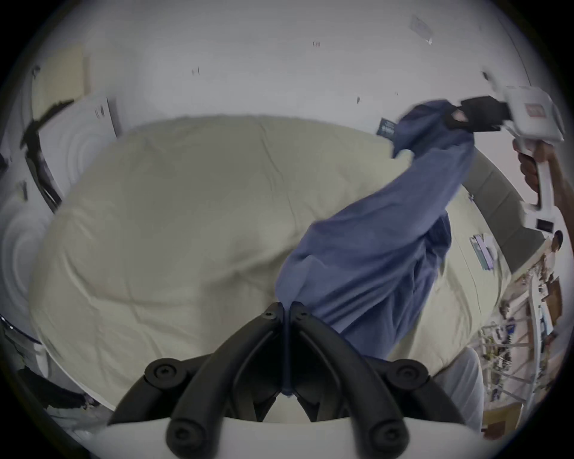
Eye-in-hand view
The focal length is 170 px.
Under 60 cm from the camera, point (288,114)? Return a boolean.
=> False
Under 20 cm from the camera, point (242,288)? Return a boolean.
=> False
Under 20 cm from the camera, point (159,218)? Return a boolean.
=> False
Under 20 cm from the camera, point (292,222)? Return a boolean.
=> False
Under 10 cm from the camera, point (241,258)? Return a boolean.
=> False
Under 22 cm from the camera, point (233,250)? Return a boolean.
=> False
